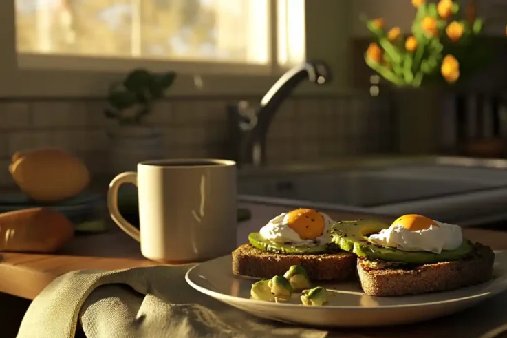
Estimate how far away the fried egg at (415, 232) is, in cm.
78.4
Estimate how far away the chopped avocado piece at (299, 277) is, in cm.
76.6
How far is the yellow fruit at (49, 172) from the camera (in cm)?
123.2
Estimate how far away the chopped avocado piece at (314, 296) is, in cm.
71.4
